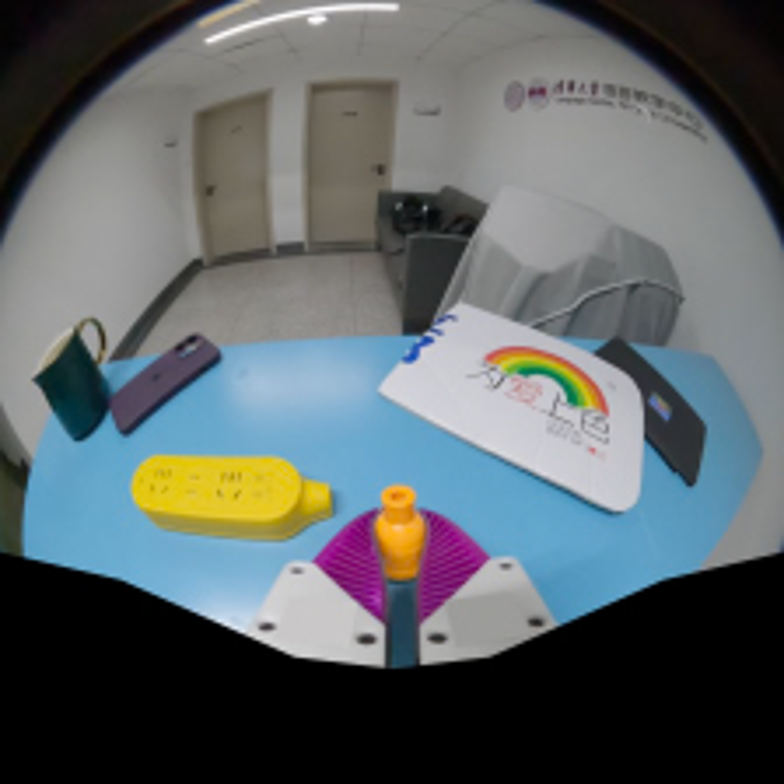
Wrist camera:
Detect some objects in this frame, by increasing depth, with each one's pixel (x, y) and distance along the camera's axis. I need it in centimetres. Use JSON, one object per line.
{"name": "yellow power strip", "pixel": [243, 498], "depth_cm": 17.9}
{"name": "white rainbow box", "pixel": [544, 404], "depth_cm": 28.9}
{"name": "purple smartphone", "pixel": [194, 355], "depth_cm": 31.0}
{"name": "gray fabric cover", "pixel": [533, 253], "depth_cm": 63.0}
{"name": "gray sofa", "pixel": [421, 267], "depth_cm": 149.3}
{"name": "black bag", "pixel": [463, 225], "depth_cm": 180.2}
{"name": "black bag", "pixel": [411, 215], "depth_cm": 216.2}

